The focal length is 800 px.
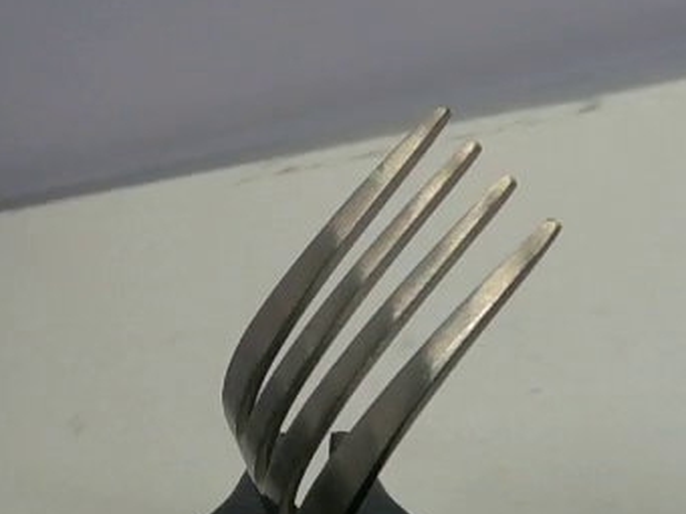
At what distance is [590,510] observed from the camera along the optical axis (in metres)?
0.371

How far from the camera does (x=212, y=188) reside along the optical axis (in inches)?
26.28

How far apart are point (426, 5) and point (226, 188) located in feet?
0.708

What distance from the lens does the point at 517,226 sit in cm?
49.7

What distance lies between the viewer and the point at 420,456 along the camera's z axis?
1.405 ft

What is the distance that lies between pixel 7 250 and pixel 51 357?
0.182m

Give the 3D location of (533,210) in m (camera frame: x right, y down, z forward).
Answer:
(0.117, -0.028, 0.499)

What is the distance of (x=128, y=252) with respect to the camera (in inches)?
26.25

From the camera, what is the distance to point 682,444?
37.1 centimetres

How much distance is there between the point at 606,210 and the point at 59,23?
1.440ft

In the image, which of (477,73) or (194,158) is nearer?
(477,73)

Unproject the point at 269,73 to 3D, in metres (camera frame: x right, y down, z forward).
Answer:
(-0.058, -0.142, 0.635)

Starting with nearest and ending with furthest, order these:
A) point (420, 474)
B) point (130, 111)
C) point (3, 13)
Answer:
point (420, 474)
point (3, 13)
point (130, 111)

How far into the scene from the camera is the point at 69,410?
0.580 meters

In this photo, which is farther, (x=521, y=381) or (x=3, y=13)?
(x=3, y=13)

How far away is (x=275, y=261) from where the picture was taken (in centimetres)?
57.8

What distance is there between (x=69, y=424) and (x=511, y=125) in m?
0.381

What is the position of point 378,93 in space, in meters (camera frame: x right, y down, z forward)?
(0.027, -0.124, 0.626)

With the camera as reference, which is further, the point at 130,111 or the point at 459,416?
the point at 130,111

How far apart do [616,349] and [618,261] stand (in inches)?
2.28

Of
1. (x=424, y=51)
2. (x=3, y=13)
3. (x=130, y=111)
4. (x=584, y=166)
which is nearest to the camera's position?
(x=584, y=166)

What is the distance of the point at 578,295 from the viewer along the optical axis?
17.63 inches

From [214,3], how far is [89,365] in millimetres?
285
